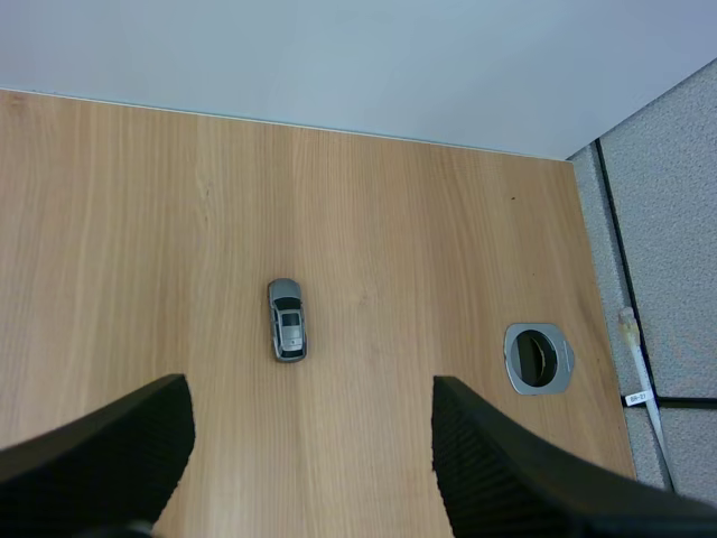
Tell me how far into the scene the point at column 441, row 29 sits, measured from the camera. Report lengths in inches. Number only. 12.2
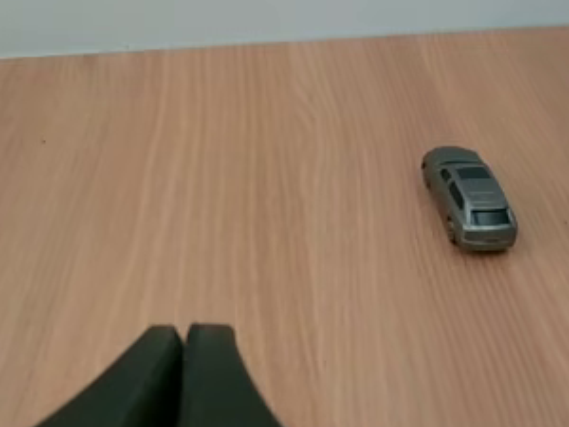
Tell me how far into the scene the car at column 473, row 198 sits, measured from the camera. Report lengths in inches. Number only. 12.4
